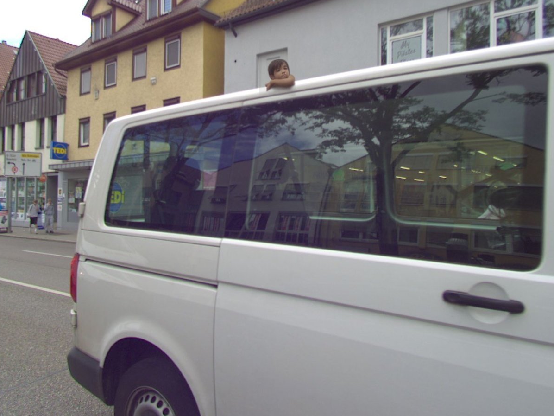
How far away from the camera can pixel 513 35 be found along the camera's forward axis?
130 centimetres

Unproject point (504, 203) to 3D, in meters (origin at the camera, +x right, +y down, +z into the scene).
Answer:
(0.61, -0.01, 1.34)

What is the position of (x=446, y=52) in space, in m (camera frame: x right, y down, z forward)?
(0.48, -0.43, 1.37)

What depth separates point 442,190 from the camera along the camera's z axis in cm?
150

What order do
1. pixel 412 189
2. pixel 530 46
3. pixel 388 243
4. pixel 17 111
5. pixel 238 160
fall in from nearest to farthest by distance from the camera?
pixel 530 46 < pixel 412 189 < pixel 238 160 < pixel 388 243 < pixel 17 111

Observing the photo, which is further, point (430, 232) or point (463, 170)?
point (430, 232)

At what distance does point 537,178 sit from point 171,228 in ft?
6.82

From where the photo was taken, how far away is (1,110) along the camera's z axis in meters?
28.2

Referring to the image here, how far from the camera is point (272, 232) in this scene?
3754 millimetres

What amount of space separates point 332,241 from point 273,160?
1.89 m

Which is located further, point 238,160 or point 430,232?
point 430,232

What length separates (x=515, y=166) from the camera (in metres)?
1.39

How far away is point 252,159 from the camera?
1907mm

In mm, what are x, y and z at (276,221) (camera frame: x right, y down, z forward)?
(-11, 108, 3814)

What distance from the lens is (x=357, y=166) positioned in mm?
1678

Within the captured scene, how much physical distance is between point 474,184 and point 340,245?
209 cm

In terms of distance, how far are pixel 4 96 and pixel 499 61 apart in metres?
32.8

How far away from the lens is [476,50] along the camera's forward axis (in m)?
1.52

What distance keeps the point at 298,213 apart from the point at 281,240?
0.28 metres

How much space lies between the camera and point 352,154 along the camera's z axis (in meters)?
1.55

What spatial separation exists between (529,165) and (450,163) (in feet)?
0.66

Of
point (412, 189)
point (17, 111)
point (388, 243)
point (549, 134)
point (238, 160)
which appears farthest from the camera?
point (17, 111)

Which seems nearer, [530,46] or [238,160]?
[530,46]
